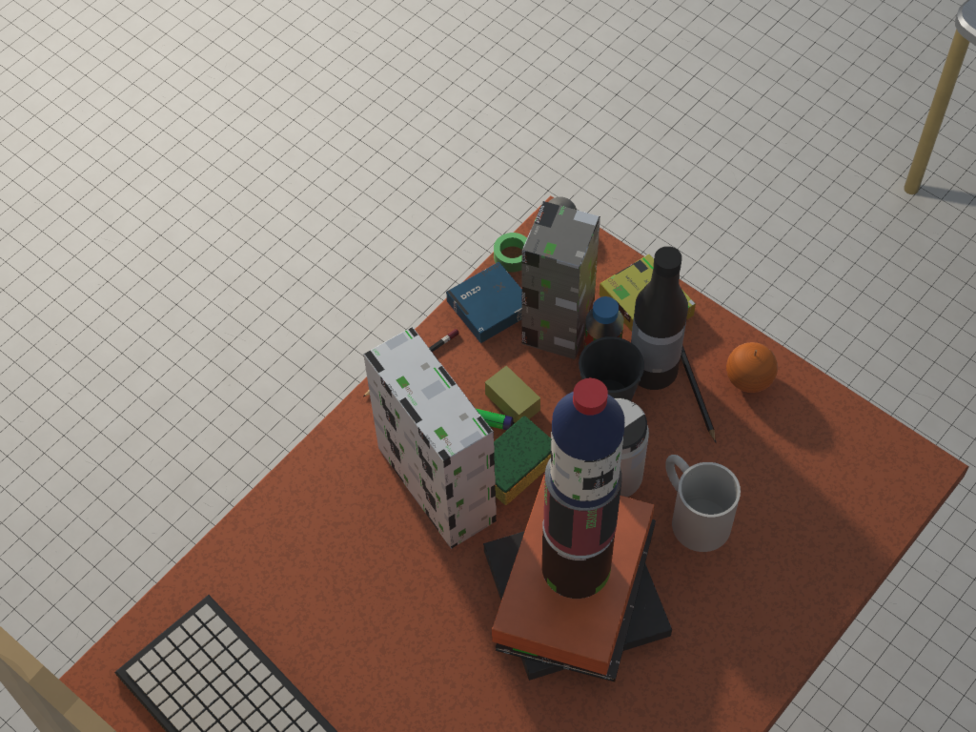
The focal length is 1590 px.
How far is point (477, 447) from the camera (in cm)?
164.4
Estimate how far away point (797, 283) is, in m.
2.912
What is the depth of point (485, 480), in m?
1.718
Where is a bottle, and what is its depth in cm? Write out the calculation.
Position in the image: (586, 445)
Opposite edges: (551, 441), (621, 444)
Span in pixels = √((621 − 551)² + (444 − 441)²) = 70 px
True span ≈ 6.3 cm
Distance = focal length × true span ÷ span in pixels = 1590 × 6.3 ÷ 70 = 143.1 cm
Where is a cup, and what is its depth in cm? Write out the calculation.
Position in the image: (613, 365)
Opposite edges: (581, 352), (641, 378)
Span in pixels = √((641 − 581)² + (378 − 352)²) = 65 px
True span ≈ 7.7 cm
Distance = focal length × true span ÷ span in pixels = 1590 × 7.7 ÷ 65 = 188.4 cm
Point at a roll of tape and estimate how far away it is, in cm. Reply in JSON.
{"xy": [505, 243], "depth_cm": 201.0}
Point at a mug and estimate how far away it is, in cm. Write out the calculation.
Position in the image: (704, 497)
Opposite edges: (688, 547), (706, 462)
Span in pixels = √((706 − 688)² + (547 − 462)²) = 87 px
True span ≈ 10.0 cm
Distance = focal length × true span ÷ span in pixels = 1590 × 10.0 ÷ 87 = 182.8 cm
